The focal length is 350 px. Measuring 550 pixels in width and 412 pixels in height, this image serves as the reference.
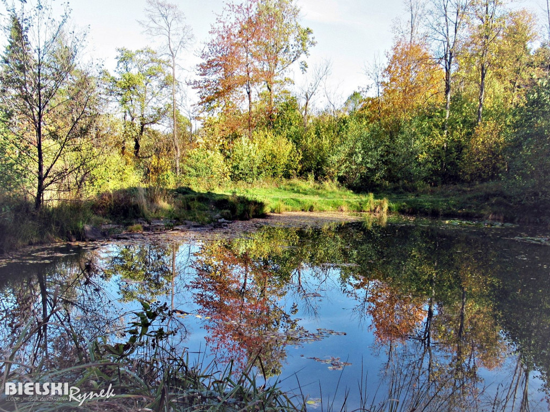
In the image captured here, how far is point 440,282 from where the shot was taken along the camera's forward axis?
5965 mm

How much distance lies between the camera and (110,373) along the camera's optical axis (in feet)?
6.67

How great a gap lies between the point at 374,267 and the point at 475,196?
11558 millimetres

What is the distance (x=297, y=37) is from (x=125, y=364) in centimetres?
2731

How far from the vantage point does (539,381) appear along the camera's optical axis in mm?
3086

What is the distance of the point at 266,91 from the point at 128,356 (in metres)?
23.7

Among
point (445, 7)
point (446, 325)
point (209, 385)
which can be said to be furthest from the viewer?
point (445, 7)

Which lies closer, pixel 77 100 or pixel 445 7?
pixel 77 100

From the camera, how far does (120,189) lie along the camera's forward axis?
11.4 metres

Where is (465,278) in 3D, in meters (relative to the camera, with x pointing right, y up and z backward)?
(3.41, -1.29, -6.18)

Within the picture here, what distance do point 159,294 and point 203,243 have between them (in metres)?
3.52

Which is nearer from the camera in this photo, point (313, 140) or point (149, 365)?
point (149, 365)

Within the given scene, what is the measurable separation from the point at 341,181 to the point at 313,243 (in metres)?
13.3

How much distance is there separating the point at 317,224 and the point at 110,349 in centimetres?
1064

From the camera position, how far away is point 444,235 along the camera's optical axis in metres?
10.5

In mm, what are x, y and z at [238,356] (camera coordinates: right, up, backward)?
(-343, -1427, -3275)

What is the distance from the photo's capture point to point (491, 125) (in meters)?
16.8

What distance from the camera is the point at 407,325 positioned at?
4156 mm

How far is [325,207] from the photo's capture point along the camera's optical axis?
1677 cm

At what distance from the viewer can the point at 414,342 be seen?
12.2ft

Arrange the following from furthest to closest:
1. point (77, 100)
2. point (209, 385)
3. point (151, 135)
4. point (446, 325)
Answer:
point (151, 135) > point (77, 100) > point (446, 325) > point (209, 385)

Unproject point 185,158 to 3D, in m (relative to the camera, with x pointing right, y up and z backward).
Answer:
(-5.49, 2.90, -21.11)

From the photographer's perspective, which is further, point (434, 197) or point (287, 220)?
point (434, 197)
